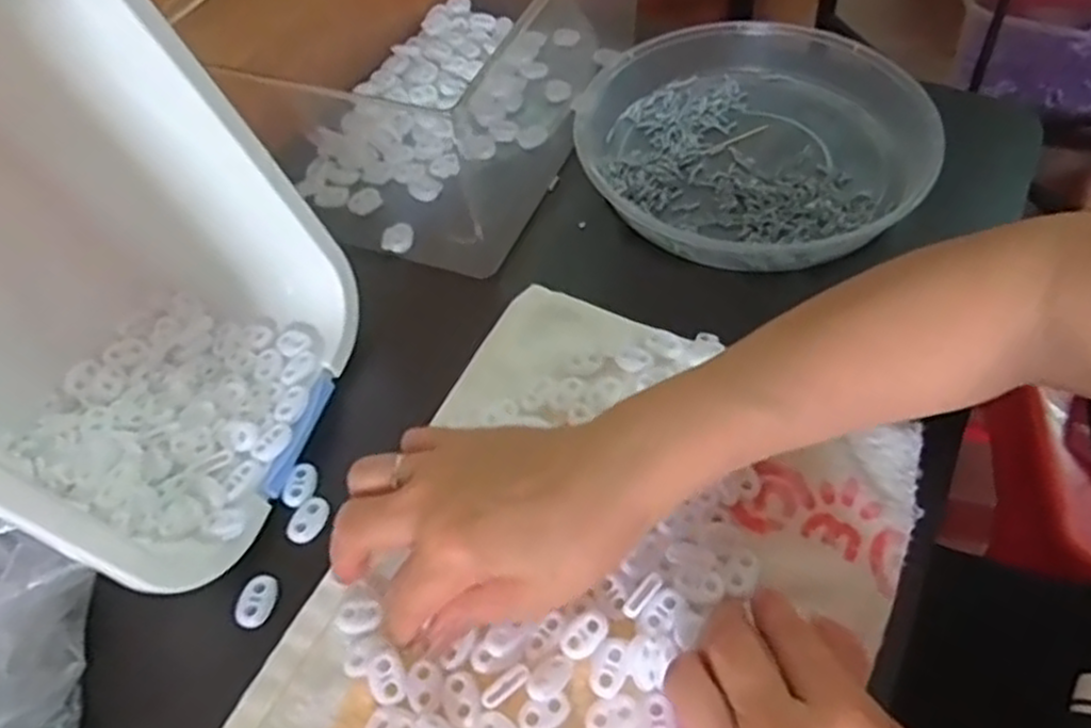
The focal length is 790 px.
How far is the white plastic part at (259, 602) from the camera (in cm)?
36.6
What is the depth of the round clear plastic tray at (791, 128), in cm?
54.5
